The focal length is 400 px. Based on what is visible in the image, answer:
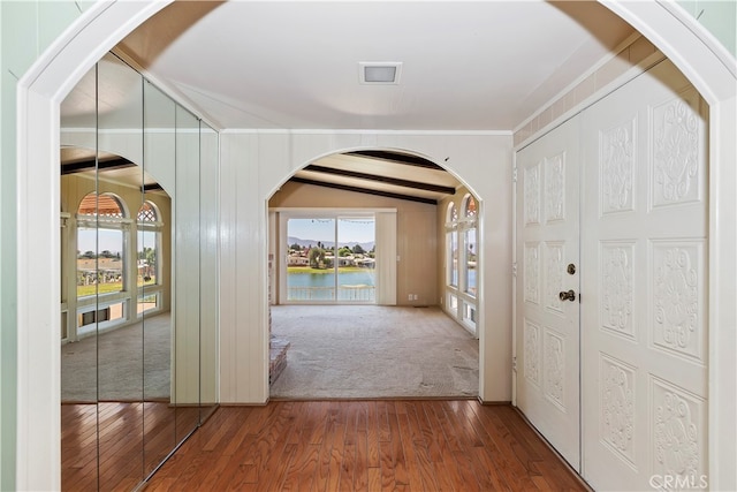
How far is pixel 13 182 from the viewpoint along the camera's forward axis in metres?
1.09

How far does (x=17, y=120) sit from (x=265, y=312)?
8.08ft

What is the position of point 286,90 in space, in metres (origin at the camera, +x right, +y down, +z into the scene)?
(-0.53, -0.99, 2.53)

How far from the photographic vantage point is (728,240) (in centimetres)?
112

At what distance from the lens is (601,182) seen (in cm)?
213

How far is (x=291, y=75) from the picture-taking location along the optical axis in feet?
7.60

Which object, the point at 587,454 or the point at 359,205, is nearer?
the point at 587,454

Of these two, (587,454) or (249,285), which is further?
(249,285)

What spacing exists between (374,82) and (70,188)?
167 cm

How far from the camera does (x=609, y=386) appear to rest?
80.9 inches

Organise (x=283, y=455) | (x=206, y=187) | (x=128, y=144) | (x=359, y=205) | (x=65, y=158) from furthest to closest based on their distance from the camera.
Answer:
1. (x=359, y=205)
2. (x=206, y=187)
3. (x=283, y=455)
4. (x=128, y=144)
5. (x=65, y=158)

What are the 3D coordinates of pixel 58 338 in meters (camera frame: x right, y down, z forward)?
(-0.96, 0.28, 1.22)

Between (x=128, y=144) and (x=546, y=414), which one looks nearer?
(x=128, y=144)

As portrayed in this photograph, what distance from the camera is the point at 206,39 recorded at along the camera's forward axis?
75.5 inches

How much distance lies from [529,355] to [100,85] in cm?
319

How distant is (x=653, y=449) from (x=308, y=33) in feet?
8.05

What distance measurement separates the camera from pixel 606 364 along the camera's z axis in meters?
2.09

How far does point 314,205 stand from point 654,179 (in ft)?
24.6

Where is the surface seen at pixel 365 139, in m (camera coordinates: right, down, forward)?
(-0.02, -0.91, 3.39)

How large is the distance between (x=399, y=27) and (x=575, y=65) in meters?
1.07

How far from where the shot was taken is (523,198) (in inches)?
125

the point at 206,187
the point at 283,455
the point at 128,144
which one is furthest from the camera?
the point at 206,187

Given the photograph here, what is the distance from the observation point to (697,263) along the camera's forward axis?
1.52m
